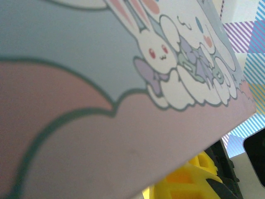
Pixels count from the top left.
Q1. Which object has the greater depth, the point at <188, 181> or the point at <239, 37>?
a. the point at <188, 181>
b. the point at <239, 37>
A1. b.

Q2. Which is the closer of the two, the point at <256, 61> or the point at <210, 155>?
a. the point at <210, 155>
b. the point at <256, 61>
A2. a.

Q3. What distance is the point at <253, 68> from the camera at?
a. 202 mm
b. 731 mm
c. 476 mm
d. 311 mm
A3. c.

